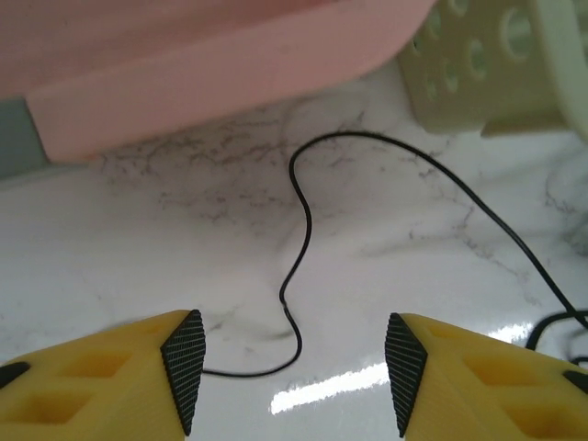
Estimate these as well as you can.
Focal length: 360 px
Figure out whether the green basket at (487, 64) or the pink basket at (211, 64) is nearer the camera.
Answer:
pink basket
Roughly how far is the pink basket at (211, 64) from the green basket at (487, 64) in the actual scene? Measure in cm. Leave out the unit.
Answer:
5.6
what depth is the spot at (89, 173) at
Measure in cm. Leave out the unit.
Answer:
13.4
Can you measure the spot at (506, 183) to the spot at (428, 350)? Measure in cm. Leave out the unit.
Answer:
9.5
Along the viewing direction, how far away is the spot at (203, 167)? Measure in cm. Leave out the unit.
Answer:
13.5
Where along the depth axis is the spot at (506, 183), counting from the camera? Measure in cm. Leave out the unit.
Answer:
13.7
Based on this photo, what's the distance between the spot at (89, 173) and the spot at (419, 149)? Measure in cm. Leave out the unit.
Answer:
12.5
